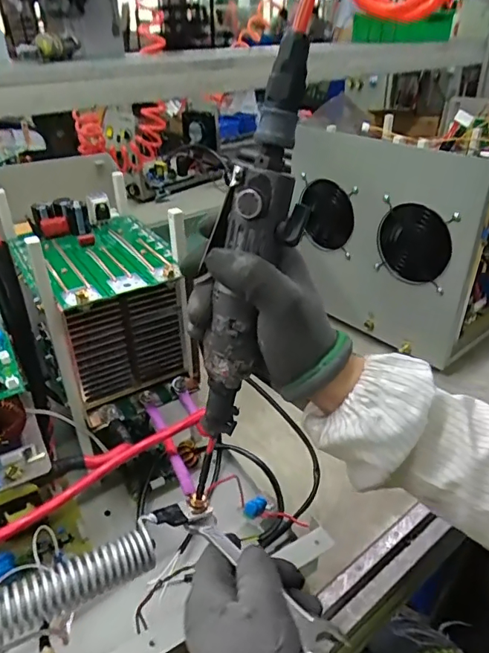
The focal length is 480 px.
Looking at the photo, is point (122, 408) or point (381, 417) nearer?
point (381, 417)

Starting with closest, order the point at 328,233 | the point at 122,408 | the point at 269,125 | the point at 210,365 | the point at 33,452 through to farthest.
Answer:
1. the point at 269,125
2. the point at 210,365
3. the point at 33,452
4. the point at 122,408
5. the point at 328,233

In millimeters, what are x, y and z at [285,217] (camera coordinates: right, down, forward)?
(27, -72, 317)

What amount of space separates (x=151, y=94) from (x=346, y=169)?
1.848ft

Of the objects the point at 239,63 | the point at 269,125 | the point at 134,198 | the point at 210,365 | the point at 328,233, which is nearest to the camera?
the point at 269,125

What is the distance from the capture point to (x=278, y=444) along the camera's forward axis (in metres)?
0.607

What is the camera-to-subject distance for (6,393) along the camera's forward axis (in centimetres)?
33.8

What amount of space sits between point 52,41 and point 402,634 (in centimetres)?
104.6

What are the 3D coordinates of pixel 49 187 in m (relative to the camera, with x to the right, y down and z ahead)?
(-0.231, -0.164, 0.571)

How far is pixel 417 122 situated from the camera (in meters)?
1.500

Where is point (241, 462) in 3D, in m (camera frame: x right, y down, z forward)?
(-0.003, 0.153, 0.541)

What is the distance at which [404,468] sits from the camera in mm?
333

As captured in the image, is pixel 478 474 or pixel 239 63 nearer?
pixel 478 474

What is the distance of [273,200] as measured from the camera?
0.303 metres

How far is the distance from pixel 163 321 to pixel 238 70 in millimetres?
737

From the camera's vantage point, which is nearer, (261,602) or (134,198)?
(261,602)

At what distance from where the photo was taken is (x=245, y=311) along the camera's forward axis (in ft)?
1.042

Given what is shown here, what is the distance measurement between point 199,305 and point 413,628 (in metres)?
0.542

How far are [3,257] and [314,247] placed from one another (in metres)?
0.533

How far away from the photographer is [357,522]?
0.500 meters

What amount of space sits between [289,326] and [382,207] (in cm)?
45.4

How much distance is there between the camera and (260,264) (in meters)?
0.296

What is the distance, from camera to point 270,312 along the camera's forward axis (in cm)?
30.4
